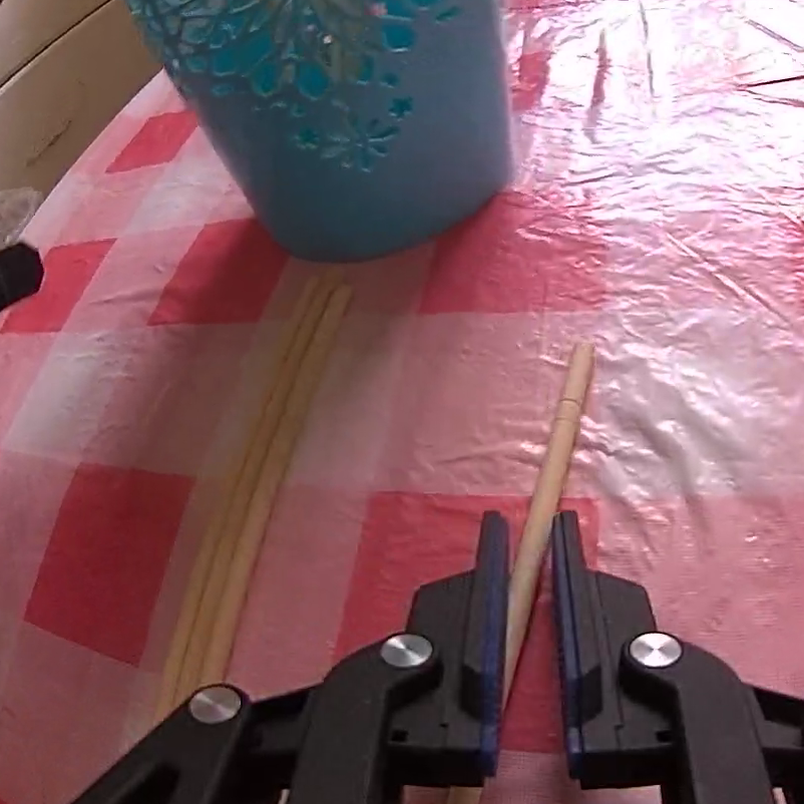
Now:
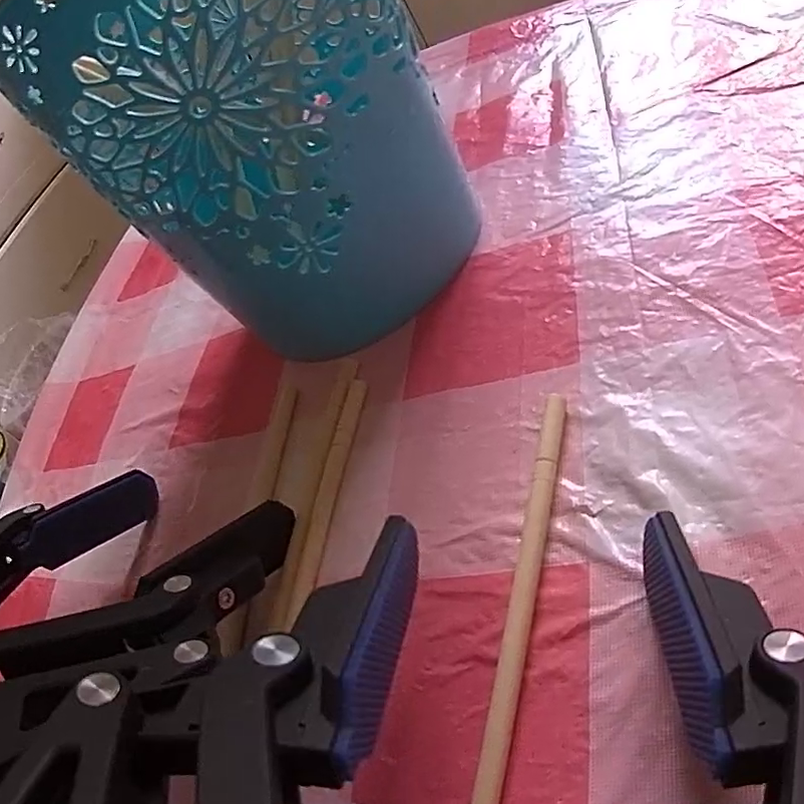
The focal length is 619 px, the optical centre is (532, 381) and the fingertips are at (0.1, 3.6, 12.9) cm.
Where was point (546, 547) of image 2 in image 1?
[564, 481]
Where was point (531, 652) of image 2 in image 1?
[537, 580]
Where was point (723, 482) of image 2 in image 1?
[737, 444]
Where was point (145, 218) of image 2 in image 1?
[195, 76]
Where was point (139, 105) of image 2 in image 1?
out of view
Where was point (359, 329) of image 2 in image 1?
[376, 238]
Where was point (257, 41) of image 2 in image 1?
out of view
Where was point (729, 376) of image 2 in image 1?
[748, 350]
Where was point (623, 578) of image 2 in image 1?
[632, 519]
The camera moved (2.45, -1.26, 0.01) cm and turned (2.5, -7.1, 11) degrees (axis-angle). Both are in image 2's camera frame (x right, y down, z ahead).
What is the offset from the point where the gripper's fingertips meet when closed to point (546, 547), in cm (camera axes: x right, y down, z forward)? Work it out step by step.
Same point in image 1: (564, 481)
Lens distortion: small
With the camera's turn undone = (564, 481) rotated by (-2.5, 7.1, -11) degrees = (664, 495)
Shift in x = 664 - 546 = 118 px
Pixels from centre = 664 - 532 = 132 px
Depth = (focal length * move right - pixels from centre * move ahead) / shift = (619 * 2.45 - 132 * 0.01) / 118 = (1516.55 - 1.32) / 118 = 1515.23 / 118 = 12.8 cm
Right of the camera = (x - centre x) * depth / focal length = (546 - 532) * 12.8 / 619 = 0.3 cm
Down from the camera = (y - centre y) * depth / focal length = (547 - 381) * 12.8 / 619 = 3.4 cm
Offset = (right, down, depth) - fingertips = (0.3, 3.4, 12.8) - (0.1, 3.6, 12.9) = (0.2, -0.2, -0.1) cm
Would the fingertips close on that exact spot? yes
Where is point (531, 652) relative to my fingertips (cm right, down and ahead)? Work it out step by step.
Same point in image 1: (537, 580)
Lens distortion: large, but it mostly cancels out here
With the camera's turn undone = (537, 580) rotated by (-2.5, 7.1, -11) degrees = (656, 601)
Shift in x = 656 - 531 = 125 px
Pixels from centre = 656 - 532 = 124 px
Depth = (focal length * move right - pixels from centre * move ahead) / shift = (619 * 2.45 - 124 * 0.01) / 125 = (1516.55 - 1.24) / 125 = 1515.31 / 125 = 12.1 cm
Right of the camera ≈ 0.0 cm
Down from the camera ≈ 5.7 cm
Offset = (right, down, depth) - fingertips = (0.0, 5.7, 12.1) - (0.1, 3.6, 12.9) = (-0.1, 2.1, -0.8) cm
Would the fingertips close on that exact spot? no
